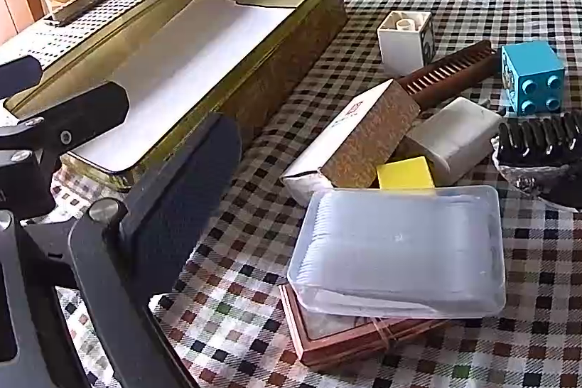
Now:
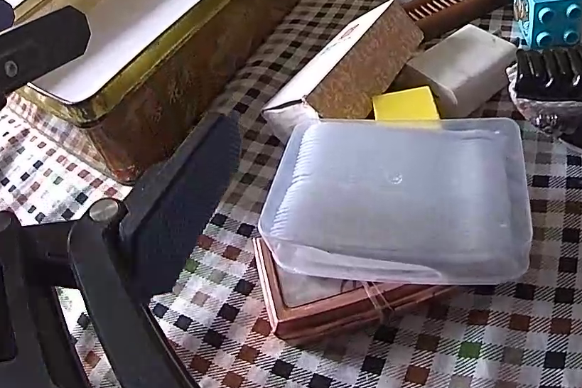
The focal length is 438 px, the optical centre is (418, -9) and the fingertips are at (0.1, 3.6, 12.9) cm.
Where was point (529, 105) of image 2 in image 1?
[509, 171]
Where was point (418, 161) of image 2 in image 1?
[415, 222]
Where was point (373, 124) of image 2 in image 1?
[378, 191]
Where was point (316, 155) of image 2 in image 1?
[331, 218]
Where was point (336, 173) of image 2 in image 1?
[348, 232]
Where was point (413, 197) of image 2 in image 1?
[411, 251]
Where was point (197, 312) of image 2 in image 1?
[232, 346]
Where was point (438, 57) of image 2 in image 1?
[433, 129]
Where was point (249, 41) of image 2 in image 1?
[264, 111]
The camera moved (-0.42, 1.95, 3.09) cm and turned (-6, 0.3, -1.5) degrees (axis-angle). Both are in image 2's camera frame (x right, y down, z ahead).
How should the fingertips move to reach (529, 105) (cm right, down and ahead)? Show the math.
In image 1: (509, 171)
Lens distortion: too large to triangulate
Estimated depth ≈ 16.6 cm
Right of the camera ≈ 4.4 cm
Down from the camera ≈ 4.5 cm
From the fingertips = (right, down, depth) - fingertips = (4.4, 4.5, 16.6) - (0.1, 3.6, 12.9) = (4.3, 0.9, 3.7) cm
Would closing now pinch that exact spot? no
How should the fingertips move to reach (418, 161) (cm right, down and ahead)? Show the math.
In image 1: (415, 222)
Lens distortion: too large to triangulate
Estimated depth ≈ 13.2 cm
Right of the camera ≈ 0.0 cm
Down from the camera ≈ 5.4 cm
From the fingertips = (right, down, depth) - fingertips = (0.0, 5.4, 13.2) - (0.1, 3.6, 12.9) = (-0.1, 1.8, 0.3) cm
Would closing now pinch that exact spot? maybe
